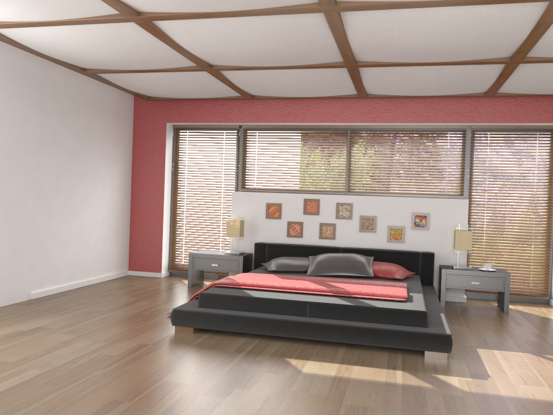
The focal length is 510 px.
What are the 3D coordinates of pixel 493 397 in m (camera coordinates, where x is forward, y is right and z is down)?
(2.96, 1.26, 1.11)

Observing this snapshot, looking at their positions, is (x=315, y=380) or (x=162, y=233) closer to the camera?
(x=315, y=380)

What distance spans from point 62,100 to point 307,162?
3001 mm

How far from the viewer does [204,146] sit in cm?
709

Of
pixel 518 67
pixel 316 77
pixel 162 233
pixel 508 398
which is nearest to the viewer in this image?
pixel 508 398

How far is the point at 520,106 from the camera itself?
19.3ft

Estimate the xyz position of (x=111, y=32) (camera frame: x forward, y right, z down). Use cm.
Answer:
(401, -128, -136)

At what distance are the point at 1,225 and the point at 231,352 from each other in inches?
106

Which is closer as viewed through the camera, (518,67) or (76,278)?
(518,67)

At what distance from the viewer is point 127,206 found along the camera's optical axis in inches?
276

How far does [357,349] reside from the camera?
3845 millimetres

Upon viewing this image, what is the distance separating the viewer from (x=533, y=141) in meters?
6.07

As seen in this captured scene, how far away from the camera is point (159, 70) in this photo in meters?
5.17

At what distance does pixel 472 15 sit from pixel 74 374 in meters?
3.39

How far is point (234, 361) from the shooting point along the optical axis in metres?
3.47

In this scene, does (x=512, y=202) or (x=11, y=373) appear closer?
(x=11, y=373)

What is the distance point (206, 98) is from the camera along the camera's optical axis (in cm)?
650

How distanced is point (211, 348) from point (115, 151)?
379cm

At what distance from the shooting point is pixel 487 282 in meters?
5.47

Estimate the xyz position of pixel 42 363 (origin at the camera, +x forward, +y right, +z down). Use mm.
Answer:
(3292, -1497, 1000)

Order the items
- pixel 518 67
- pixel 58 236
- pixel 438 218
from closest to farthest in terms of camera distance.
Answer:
pixel 518 67, pixel 58 236, pixel 438 218

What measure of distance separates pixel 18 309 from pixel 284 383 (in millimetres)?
2988

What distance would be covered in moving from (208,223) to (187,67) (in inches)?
102
